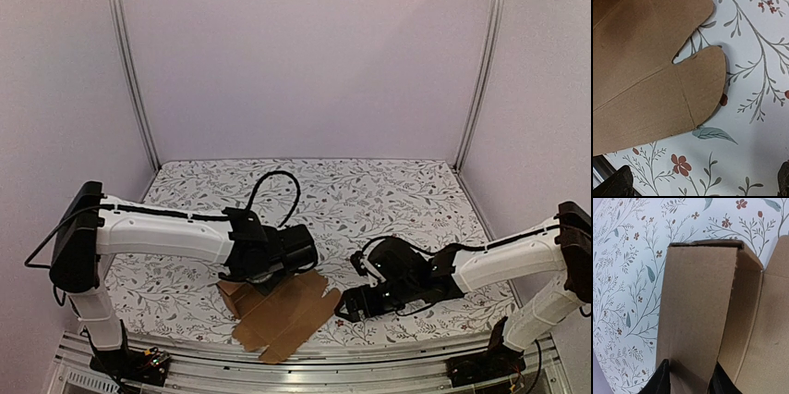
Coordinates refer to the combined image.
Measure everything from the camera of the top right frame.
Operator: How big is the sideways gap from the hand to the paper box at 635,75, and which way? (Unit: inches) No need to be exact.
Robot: 2 inches left to line up with the paper box at 635,75.
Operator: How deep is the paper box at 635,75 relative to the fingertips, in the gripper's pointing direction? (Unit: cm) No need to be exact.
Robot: 7 centimetres forward.
